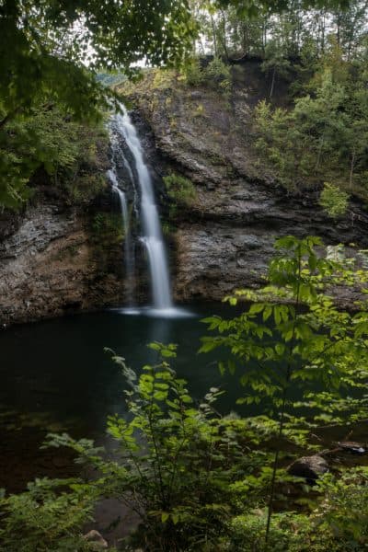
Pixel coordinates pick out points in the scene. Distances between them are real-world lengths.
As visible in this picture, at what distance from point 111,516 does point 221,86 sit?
2455cm

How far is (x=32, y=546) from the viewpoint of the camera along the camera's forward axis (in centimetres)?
220

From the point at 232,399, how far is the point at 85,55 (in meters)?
7.58

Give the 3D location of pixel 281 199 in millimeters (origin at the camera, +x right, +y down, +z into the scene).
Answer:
(5202, -4117, 19828)

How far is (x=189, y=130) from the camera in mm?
20734

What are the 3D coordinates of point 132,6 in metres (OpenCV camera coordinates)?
(-0.48, -2.55, 3.50)

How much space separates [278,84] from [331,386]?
27.9 m

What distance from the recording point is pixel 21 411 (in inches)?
301

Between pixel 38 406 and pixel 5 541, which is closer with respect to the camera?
pixel 5 541

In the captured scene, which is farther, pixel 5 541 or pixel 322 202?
pixel 322 202

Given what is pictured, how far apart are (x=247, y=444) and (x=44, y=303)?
11971mm

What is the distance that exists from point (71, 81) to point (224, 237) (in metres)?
17.8

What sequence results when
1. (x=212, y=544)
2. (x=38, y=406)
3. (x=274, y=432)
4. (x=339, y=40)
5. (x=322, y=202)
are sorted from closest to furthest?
(x=212, y=544) → (x=274, y=432) → (x=38, y=406) → (x=322, y=202) → (x=339, y=40)

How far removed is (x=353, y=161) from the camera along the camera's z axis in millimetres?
20406

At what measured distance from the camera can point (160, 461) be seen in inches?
96.1

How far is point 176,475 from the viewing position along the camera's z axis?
94.1 inches

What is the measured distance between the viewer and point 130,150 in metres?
20.0

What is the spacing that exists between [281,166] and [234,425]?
18728mm

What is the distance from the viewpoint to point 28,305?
50.0 ft

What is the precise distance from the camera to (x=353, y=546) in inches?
79.7

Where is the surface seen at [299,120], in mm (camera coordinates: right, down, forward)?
(6402, -8596, 20516)

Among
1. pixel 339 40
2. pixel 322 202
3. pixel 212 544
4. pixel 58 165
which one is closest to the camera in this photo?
pixel 212 544
